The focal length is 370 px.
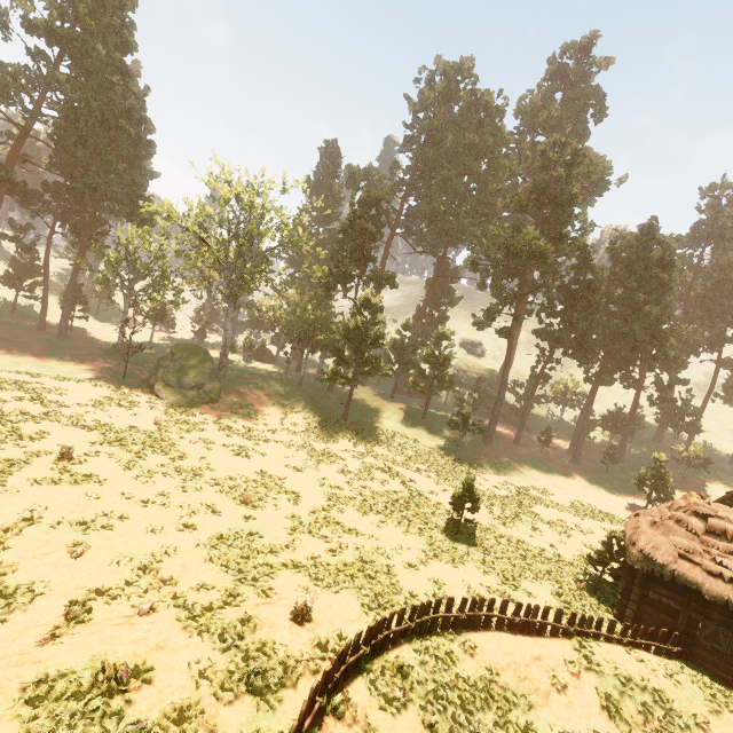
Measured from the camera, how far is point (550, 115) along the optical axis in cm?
5488

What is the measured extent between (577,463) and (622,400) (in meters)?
36.4

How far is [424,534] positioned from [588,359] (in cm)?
3320

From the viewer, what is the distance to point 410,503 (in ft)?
80.6

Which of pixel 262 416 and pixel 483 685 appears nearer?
pixel 483 685

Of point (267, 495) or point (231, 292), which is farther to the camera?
point (231, 292)

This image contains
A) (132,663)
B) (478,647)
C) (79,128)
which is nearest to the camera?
(132,663)

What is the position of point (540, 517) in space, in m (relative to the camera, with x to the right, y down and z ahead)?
(12.72, 11.04, 26.88)

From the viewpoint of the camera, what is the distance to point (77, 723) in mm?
6668

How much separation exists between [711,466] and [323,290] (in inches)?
2330

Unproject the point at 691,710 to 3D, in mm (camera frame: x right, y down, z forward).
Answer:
(11808, 12516, 13328)

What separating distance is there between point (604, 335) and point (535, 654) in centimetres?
4297

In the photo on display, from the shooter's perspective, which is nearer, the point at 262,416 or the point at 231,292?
the point at 262,416

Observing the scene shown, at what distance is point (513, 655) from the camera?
44.0ft

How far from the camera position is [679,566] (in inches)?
625

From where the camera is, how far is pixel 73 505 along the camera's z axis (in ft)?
48.5

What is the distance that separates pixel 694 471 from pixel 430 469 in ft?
139

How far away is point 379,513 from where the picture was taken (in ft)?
71.8

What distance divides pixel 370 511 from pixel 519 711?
11.2m

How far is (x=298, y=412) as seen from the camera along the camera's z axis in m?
38.2

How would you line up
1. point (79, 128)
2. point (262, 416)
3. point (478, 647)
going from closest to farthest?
point (478, 647) < point (262, 416) < point (79, 128)

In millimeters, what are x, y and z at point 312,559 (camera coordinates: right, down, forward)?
(-2326, 8252, 15672)

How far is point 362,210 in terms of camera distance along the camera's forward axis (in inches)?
1596
